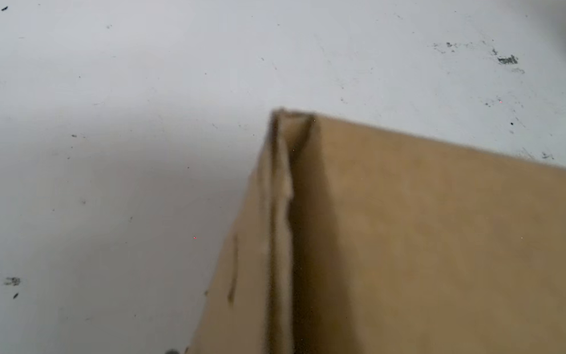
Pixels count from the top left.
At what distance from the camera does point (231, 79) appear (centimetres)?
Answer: 28.6
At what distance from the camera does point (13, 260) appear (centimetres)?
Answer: 16.9
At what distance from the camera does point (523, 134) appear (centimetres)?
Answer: 37.0
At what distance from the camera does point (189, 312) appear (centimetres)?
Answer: 19.2
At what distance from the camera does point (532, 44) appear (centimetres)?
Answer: 46.5
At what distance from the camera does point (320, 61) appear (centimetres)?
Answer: 33.3
